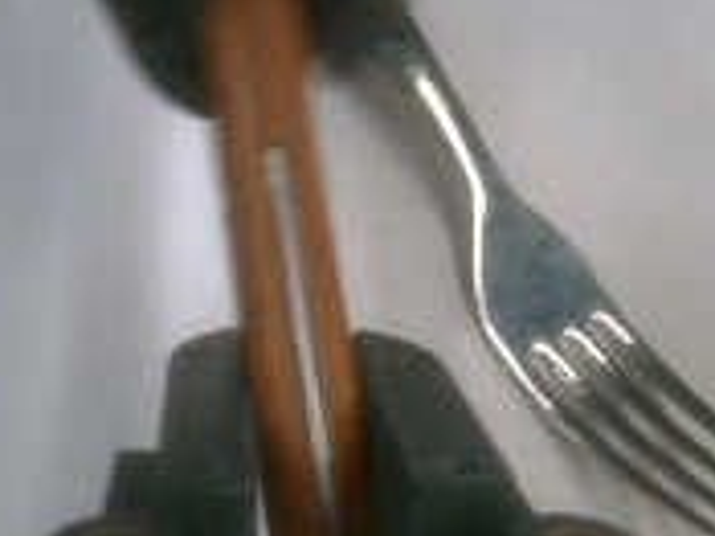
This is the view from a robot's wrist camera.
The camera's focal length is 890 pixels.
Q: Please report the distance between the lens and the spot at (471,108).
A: 17.5 cm, roughly.
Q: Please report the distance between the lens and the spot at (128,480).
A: 8.2 cm, roughly.
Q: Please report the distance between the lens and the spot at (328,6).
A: 9.8 cm, roughly.
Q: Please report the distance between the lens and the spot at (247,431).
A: 8.3 cm, roughly.
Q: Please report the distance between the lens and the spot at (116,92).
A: 16.0 cm, roughly.
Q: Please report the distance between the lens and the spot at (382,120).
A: 17.0 cm, roughly.
